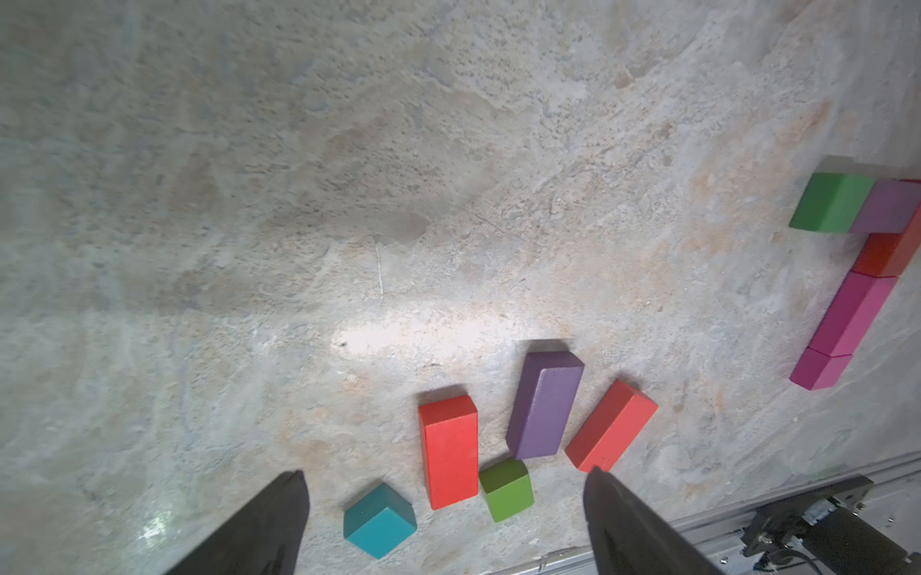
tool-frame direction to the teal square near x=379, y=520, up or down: down
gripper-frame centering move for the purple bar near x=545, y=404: right by 5.3 centimetres, down by 3.7 centimetres
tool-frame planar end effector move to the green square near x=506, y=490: right by 3.5 centimetres, down by 9.5 centimetres
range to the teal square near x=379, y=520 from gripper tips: 10.4 centimetres
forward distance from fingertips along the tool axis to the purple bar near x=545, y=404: 7.0 centimetres
